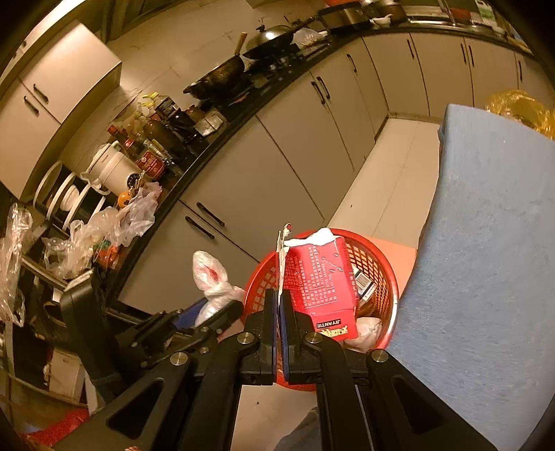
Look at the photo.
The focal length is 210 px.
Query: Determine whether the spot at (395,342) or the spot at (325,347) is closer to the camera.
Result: the spot at (325,347)
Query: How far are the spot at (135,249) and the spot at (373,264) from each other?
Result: 60.5 cm
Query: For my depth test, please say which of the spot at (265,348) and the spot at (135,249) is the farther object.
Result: the spot at (135,249)
